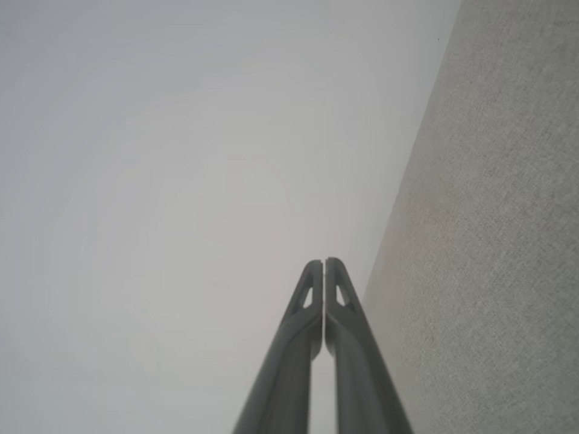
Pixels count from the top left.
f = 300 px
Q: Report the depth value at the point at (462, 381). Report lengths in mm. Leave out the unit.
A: 202
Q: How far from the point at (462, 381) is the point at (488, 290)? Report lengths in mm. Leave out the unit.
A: 73
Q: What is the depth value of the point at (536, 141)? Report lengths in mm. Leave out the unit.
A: 158
